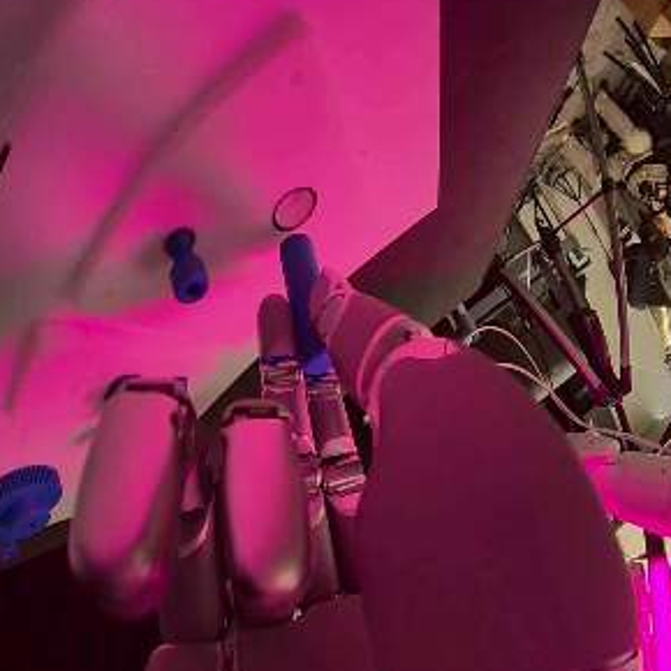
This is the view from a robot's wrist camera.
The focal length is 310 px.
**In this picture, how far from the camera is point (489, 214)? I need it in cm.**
30.3

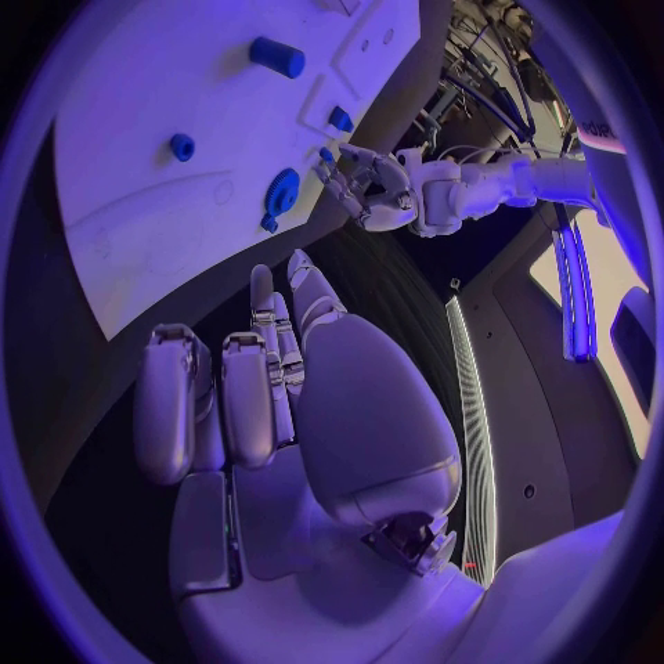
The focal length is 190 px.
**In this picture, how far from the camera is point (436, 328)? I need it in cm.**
193.6

